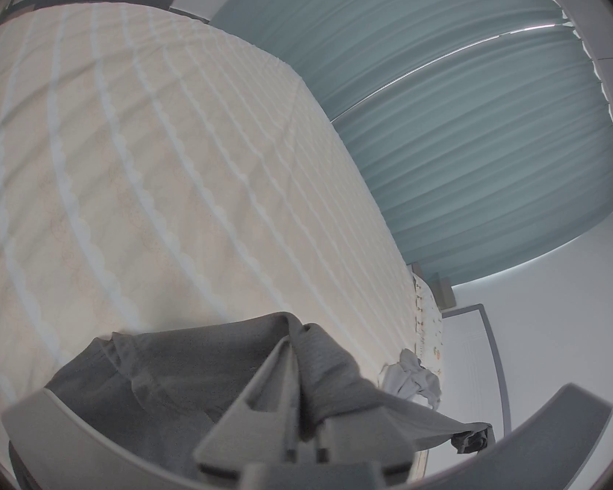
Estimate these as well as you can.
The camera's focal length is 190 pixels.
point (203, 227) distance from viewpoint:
8.5 in
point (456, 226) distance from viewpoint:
48.5 in
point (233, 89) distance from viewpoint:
13.7 in
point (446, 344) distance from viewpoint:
40.8 in
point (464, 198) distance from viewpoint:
43.7 in
